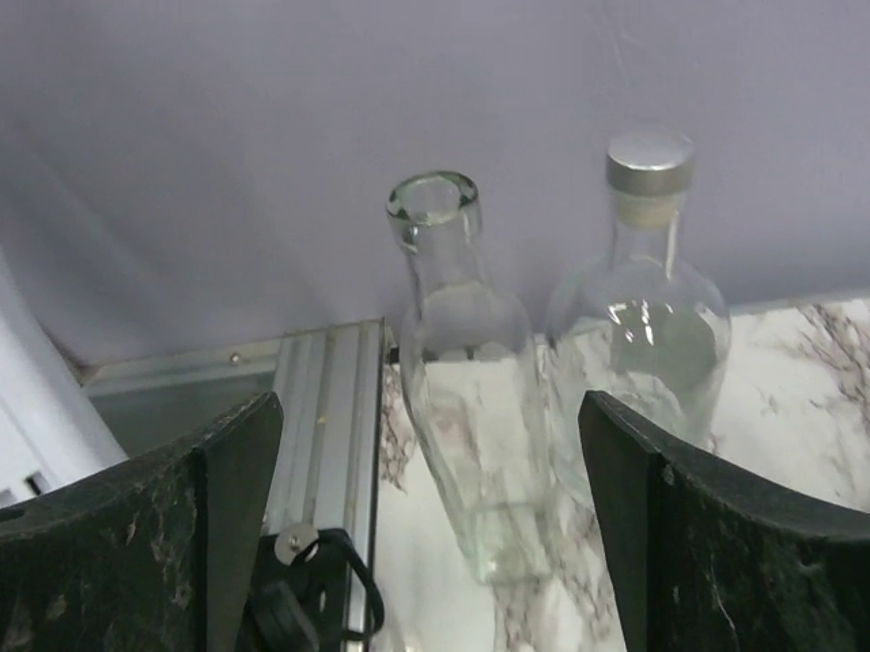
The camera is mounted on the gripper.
The bottle located at (635, 311) - right of the hand or not? True or false?

True.

How far does the arm still need to advance before the fingertips are even with the bottle located at (635, 311), in cm?

10.1

